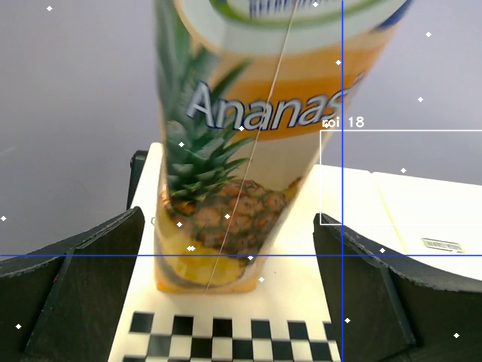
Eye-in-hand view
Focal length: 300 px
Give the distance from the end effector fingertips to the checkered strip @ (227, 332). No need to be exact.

About 8 cm

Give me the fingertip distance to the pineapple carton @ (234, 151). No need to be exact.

About 6 cm

